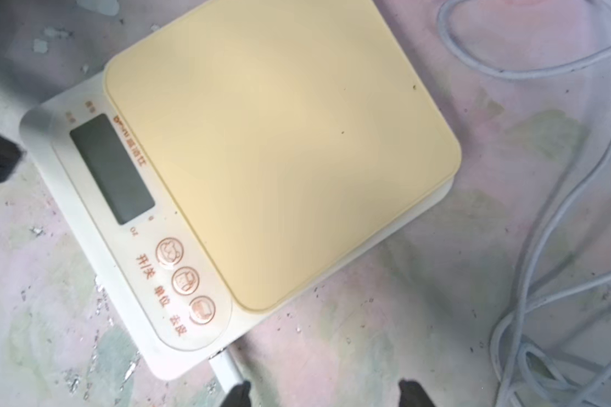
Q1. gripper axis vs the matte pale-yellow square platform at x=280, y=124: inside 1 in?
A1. no

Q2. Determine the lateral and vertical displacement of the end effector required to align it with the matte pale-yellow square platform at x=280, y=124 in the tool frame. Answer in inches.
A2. 0.7 in left, 1.4 in up

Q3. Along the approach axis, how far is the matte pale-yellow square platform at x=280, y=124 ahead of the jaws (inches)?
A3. 4.0 in

